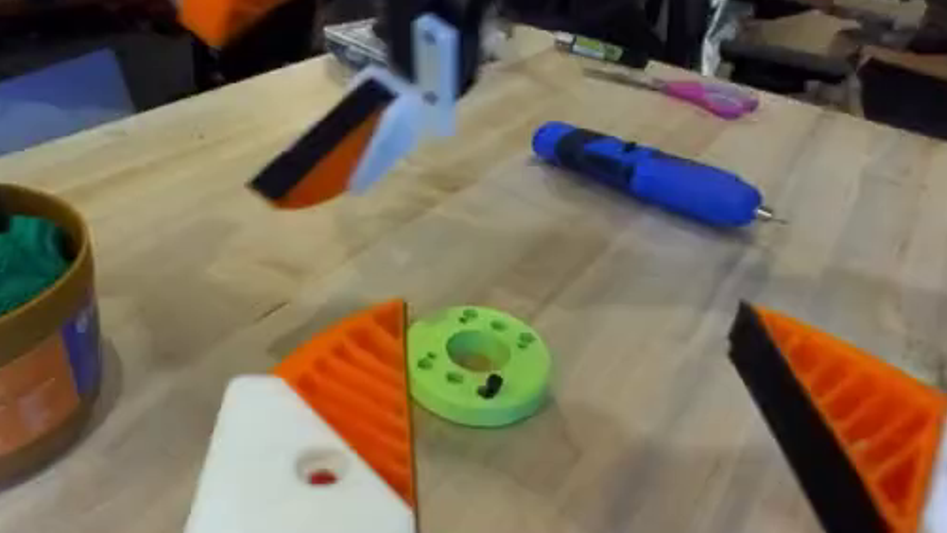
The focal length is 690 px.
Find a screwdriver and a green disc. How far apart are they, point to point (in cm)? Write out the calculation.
Screwdriver: pixel (679, 184), depth ~ 57.6 cm
Green disc: pixel (479, 354), depth ~ 42.6 cm
Offset in the image plane ~ 22.4 cm
Depth offset = 57.6 - 42.6 = 15.0 cm
Total distance = sqrt(offset in the image plane**2 + depth offset**2) = sqrt(22.4**2 + 15.0**2) = 27.0 cm
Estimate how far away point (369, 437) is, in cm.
16.4
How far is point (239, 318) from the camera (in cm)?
44.2
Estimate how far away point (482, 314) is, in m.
0.434
